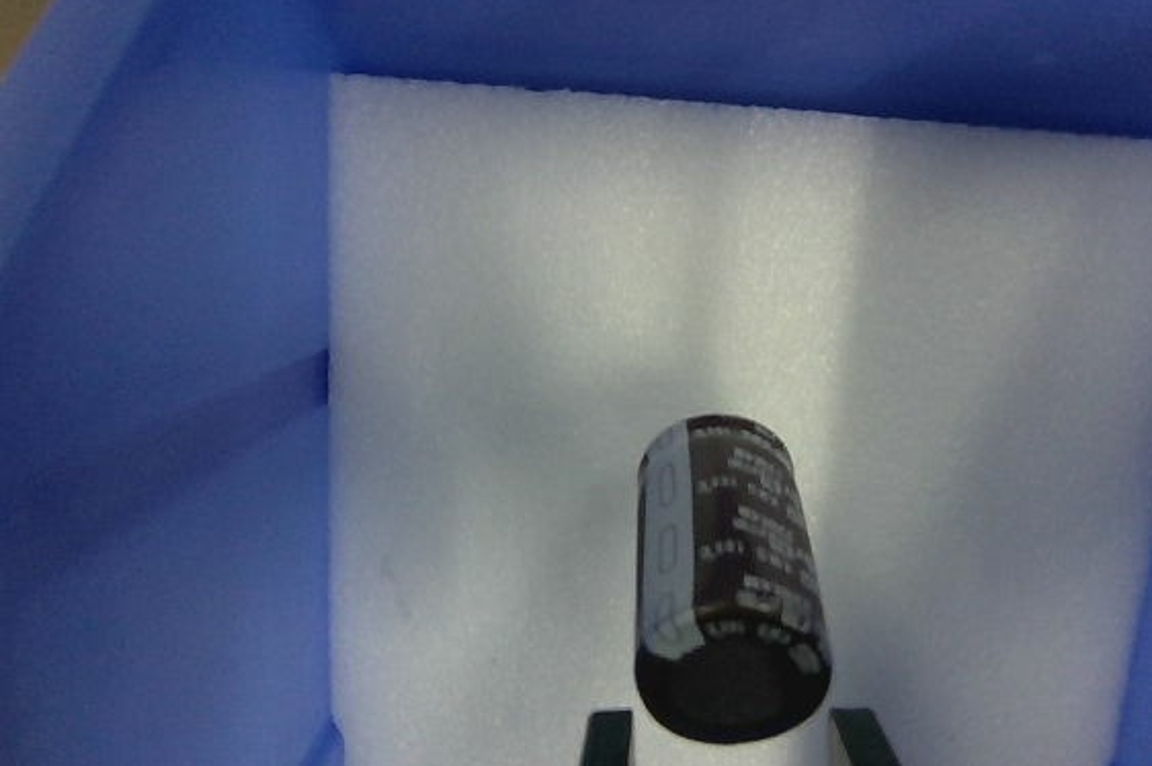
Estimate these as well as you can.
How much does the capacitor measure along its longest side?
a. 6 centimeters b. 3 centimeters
a.
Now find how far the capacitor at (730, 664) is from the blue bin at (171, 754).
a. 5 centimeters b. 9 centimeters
b.
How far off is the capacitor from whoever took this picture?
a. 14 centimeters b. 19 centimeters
a.
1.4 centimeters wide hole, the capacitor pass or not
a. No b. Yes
a.
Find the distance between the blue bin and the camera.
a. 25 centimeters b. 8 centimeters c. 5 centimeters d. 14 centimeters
d.
